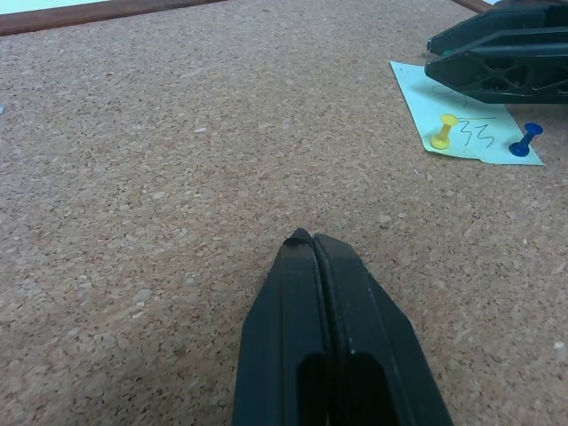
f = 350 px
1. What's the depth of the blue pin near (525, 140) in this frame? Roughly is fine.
143 millimeters.
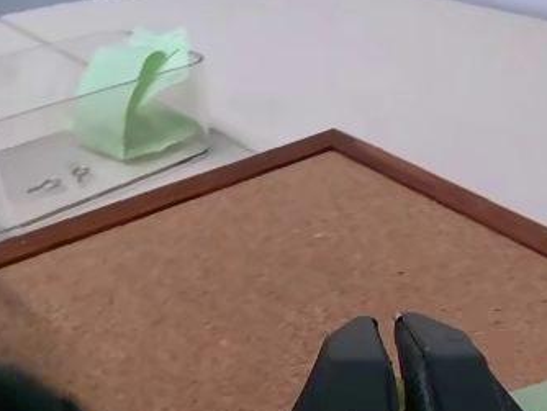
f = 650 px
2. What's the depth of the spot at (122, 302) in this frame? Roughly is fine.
248 millimeters.
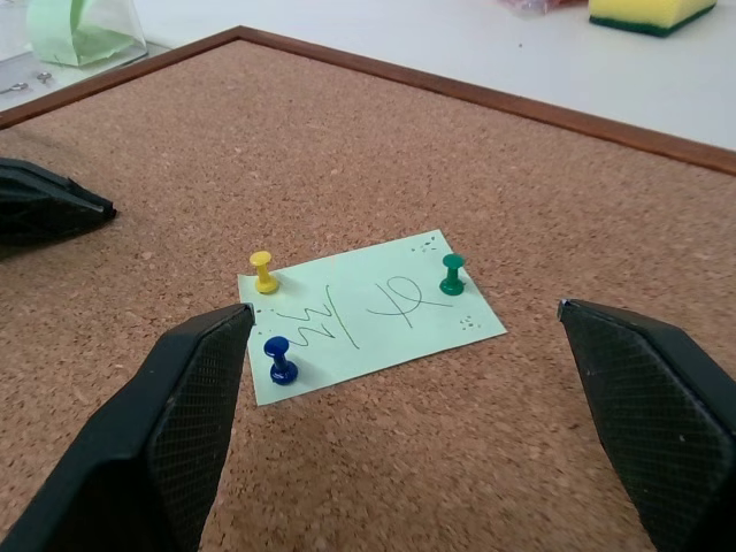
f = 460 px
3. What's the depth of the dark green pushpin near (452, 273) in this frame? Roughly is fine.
141 millimeters.
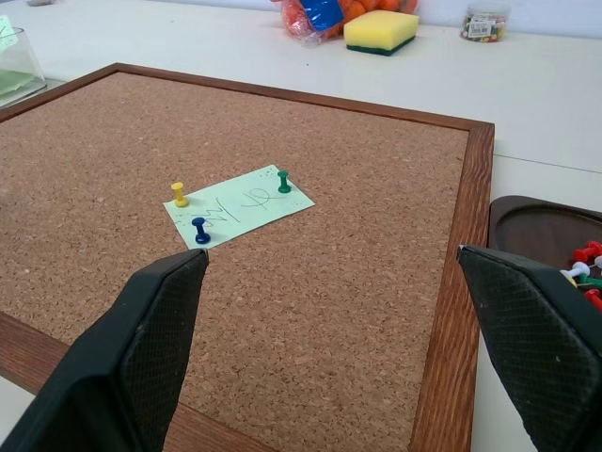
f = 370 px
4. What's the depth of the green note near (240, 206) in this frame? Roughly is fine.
213 millimeters.
